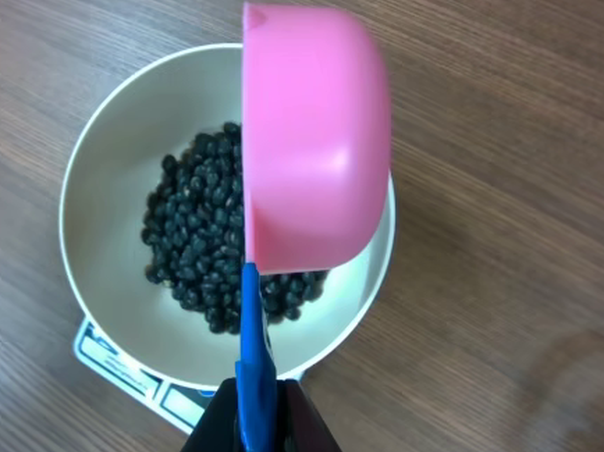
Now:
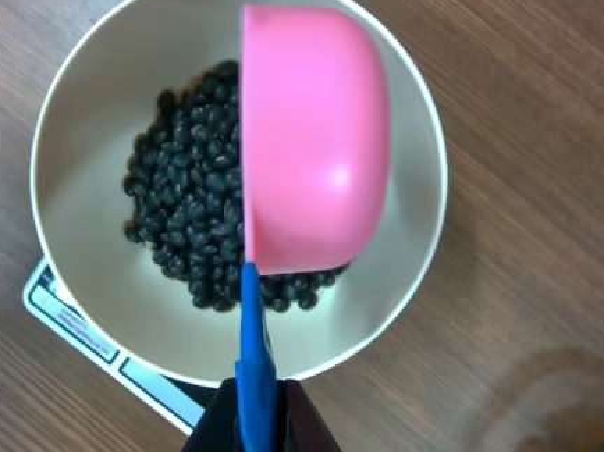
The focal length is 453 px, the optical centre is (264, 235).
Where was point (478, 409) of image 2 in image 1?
[509, 406]
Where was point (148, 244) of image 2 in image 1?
[166, 282]
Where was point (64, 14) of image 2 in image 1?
[88, 111]
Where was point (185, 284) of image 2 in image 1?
[202, 314]
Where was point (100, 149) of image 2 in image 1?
[119, 207]
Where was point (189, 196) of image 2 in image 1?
[194, 236]
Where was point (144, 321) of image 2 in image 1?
[166, 345]
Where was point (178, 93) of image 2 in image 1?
[179, 156]
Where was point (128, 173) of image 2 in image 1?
[144, 226]
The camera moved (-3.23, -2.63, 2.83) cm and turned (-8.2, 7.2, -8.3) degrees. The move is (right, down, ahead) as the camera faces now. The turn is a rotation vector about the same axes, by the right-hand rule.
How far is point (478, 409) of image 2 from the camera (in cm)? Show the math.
In image 1: (509, 406)
Lens distortion: small
Without the rotation = (509, 406) rotated by (8.2, -7.2, 8.3) degrees = (411, 355)
Parallax in x = 411 - 478 = -67 px
Pixels from centre = 411 - 264 = 147 px
Depth = (focal length × move right - pixels from centre × move ahead) / parallax = (453 × (-3.23) - 147 × 2.83) / (-67) = (-1463.19 - 416.01) / (-67) = -1879.2 / (-67) = 28.0 cm
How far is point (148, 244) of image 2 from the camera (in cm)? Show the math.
In image 1: (166, 282)
Lens distortion: small
Without the rotation = (166, 282) rotated by (8.2, -7.2, 8.3) degrees = (104, 198)
Parallax in y = 198 - 244 = -46 px
Pixels from centre = 198 - 235 = -37 px
Depth = (focal length × move down - pixels from centre × move ahead) / parallax = (453 × (-2.63) - (-37) × 2.83) / (-46) = (-1191.39 - (-104.71)) / (-46) = -1086.68 / (-46) = 23.6 cm
